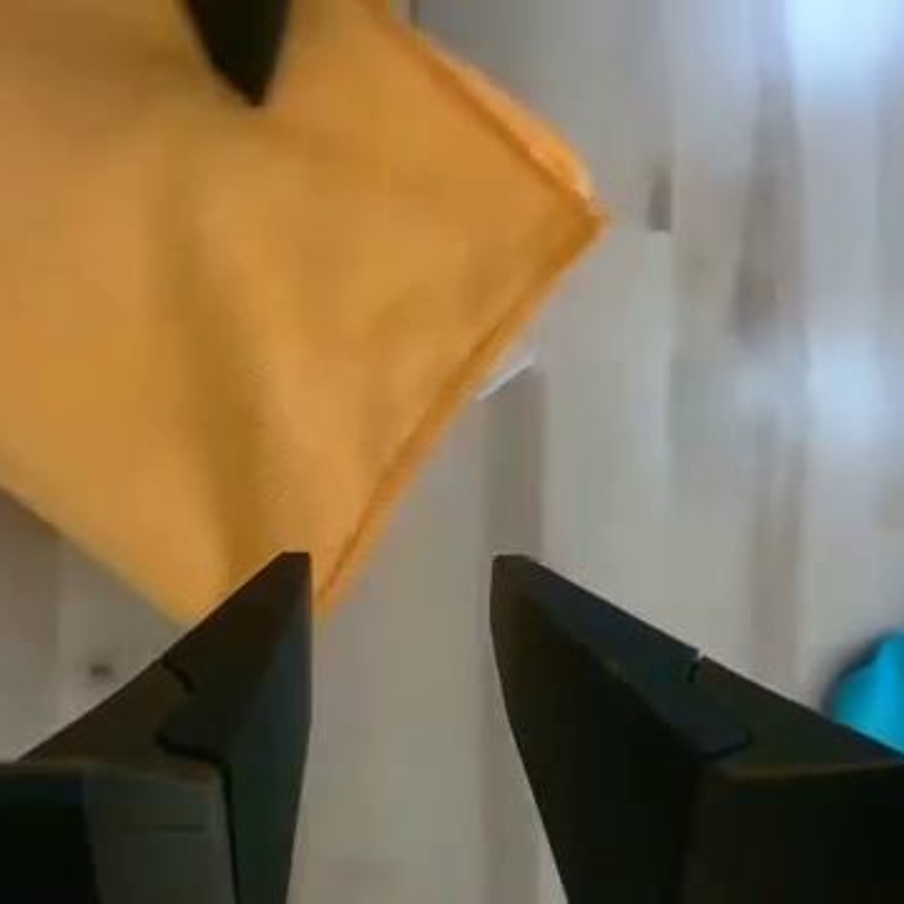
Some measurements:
the orange towel at x=184, y=292 offset from fingertips along pointing direction (centimetres) = 9.2
TCP line-up move for the orange towel at x=184, y=292 (centimetres) = 4.8 left, then 2.4 up
